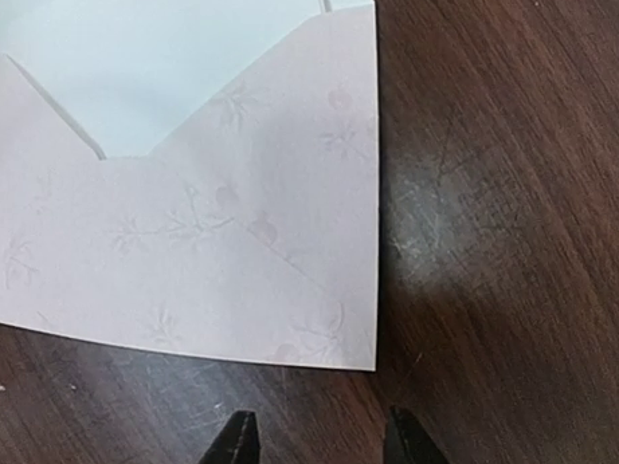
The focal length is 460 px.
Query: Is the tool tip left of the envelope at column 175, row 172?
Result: Nope.
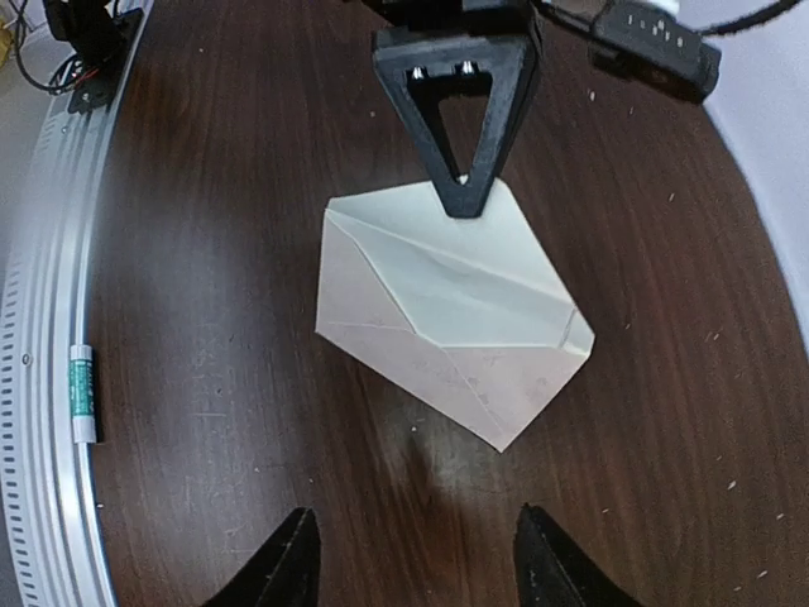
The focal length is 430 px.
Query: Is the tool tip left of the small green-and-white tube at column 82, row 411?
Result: Nope.
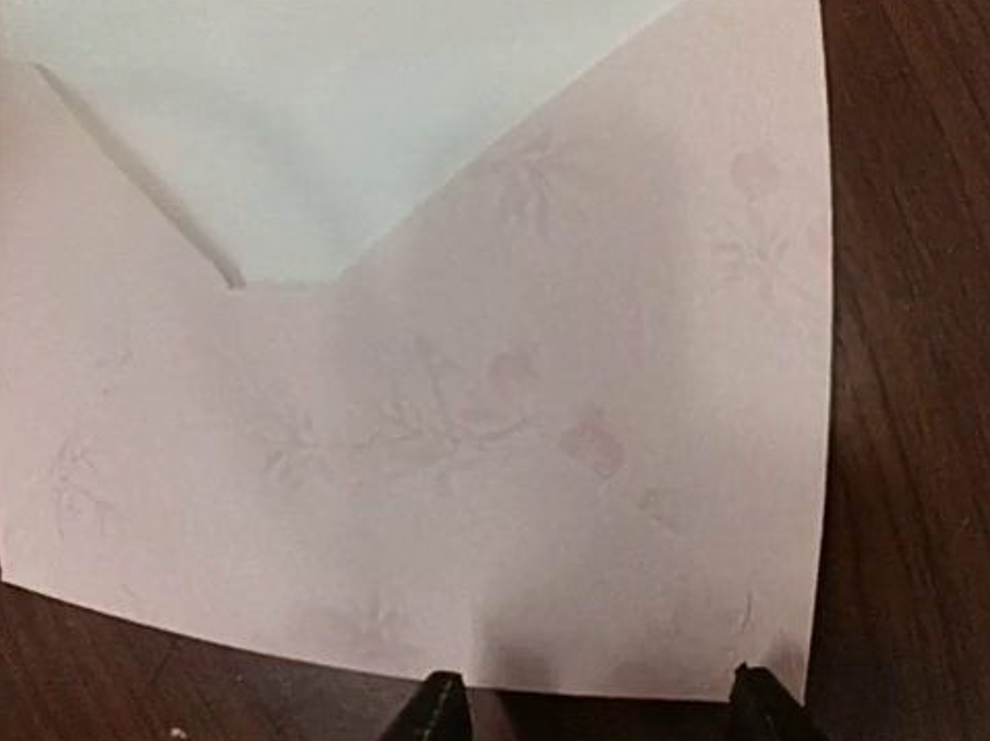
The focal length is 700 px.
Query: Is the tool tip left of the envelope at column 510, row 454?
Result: Nope.
